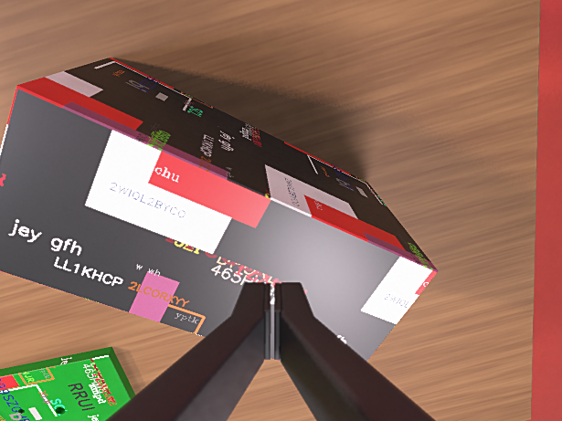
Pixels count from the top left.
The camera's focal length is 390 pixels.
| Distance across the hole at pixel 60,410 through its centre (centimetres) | 1 |
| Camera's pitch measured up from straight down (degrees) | 27 |
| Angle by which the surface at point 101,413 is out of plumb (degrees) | 90 |
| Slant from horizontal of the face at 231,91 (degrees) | 0 |
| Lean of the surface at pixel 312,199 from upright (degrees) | 0 |
